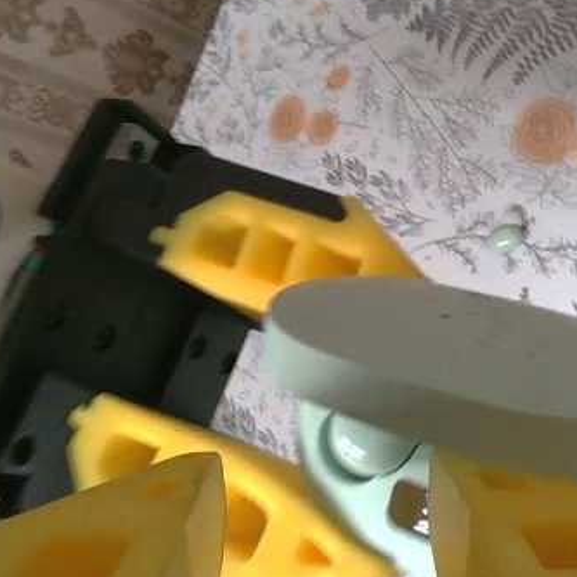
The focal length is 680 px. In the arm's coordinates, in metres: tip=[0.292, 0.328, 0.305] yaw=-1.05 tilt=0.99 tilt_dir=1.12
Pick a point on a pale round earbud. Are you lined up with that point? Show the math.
Pale round earbud: at (366, 449)
Where the gripper would land if lowered vertically: (403, 475)
Error right in the picture ≈ -0.005 m
Error up in the picture ≈ 0.004 m
Picture right, in the arm's axes = (cos(yaw), sin(yaw)) = (cos(-1.05), sin(-1.05)) = (0.498, -0.867)
Picture up, in the arm's axes = (-sin(yaw), cos(yaw)) = (0.867, 0.498)
Move = error right · picture right + error up · picture up = -0.005 · (0.498, -0.867) + 0.004 · (0.867, 0.498) = (0.001, 0.006) m
New position = tip + move = (0.292, 0.328) + (0.001, 0.006) = (0.293, 0.334) m
Length of the move = √(0.001² + 0.006²) = 0.006 m
Lined up (within 0.02 m)? 0.006 < 0.02, so yes
